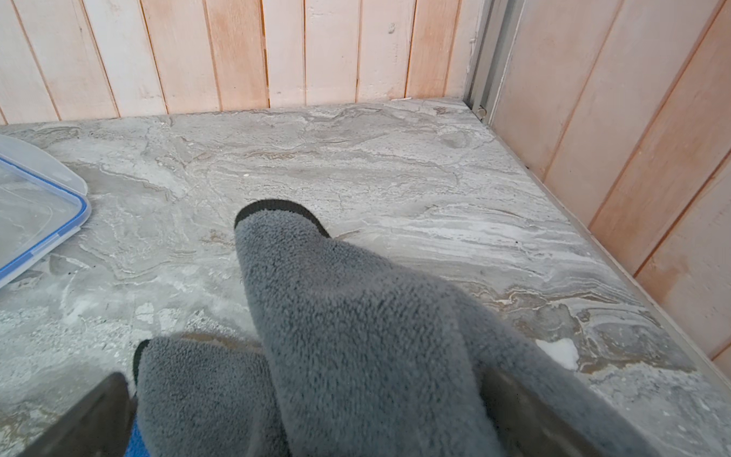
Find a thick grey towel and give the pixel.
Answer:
(346, 316)

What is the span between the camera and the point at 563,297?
0.878 feet

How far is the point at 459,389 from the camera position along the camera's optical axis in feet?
0.284

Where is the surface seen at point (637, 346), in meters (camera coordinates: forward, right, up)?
(0.247, 0.155, -0.062)

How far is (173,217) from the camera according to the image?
0.291 metres

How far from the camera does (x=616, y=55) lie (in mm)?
330

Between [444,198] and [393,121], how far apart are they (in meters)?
0.136

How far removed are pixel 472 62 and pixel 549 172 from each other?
16.4cm

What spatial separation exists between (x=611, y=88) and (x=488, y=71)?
0.156 meters

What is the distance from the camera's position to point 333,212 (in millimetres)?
311

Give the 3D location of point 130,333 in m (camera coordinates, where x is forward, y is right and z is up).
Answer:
(0.219, -0.150, -0.063)

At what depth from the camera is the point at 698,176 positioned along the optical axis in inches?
11.42

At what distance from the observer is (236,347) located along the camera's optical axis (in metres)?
0.220

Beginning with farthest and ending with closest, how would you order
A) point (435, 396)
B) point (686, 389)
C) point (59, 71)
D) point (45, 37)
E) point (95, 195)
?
point (59, 71) → point (45, 37) → point (95, 195) → point (686, 389) → point (435, 396)

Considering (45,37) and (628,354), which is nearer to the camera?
(628,354)

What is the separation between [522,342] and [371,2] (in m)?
0.420

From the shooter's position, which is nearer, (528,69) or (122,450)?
(122,450)

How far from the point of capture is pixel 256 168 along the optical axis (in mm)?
348
